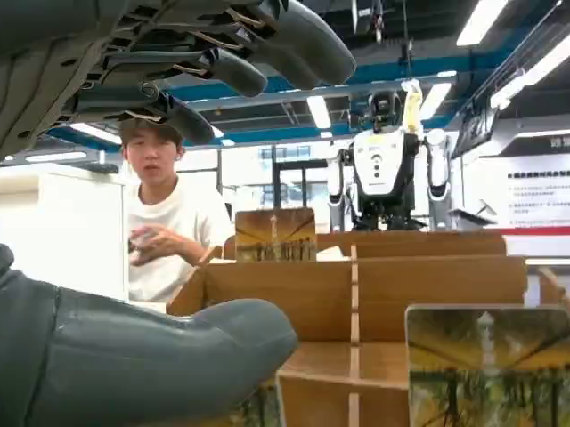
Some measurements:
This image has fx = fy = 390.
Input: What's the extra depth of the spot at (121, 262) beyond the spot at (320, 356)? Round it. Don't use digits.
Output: Forty-seven centimetres.
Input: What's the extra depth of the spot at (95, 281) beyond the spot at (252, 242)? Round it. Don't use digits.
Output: Thirty-eight centimetres.
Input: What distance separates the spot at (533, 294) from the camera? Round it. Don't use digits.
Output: Twenty-three centimetres.
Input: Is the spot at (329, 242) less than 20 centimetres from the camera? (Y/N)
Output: N.
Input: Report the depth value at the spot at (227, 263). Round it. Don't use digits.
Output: Twenty-five centimetres.
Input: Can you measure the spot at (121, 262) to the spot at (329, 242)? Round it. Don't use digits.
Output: Fifty-five centimetres.
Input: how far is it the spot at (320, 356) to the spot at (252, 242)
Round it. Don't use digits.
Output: Eight centimetres.
